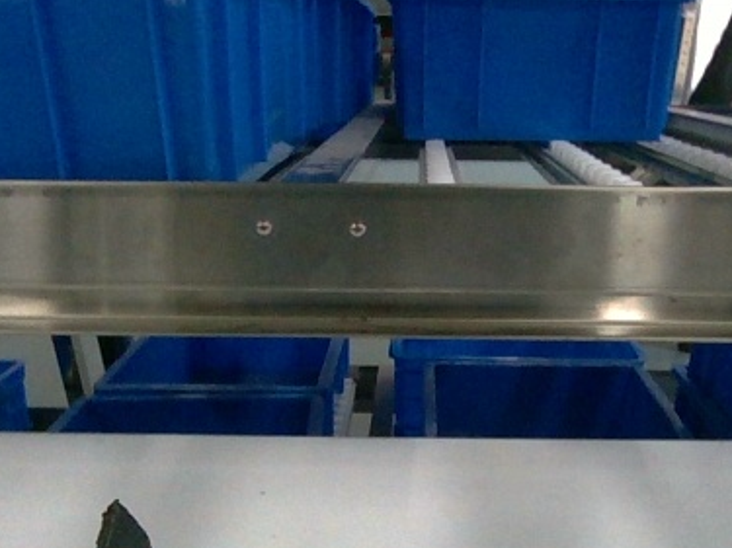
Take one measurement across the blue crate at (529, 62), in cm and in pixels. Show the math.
Real size ≈ 32.5 cm
Endpoints: (394, 61), (673, 64)
Size in the image = √((673 - 394)² + (64 - 61)²) = 279 px
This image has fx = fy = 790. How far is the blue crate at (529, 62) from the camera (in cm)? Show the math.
Depth = focal length × real size / size in the image = 790 × 32.5 / 279 = 92.0 cm
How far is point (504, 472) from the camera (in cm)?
53.7
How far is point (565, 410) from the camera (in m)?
1.262
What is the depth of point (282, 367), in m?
1.566
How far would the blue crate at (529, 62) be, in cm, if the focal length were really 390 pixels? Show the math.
Depth = focal length × real size / size in the image = 390 × 32.5 / 279 = 45.4 cm
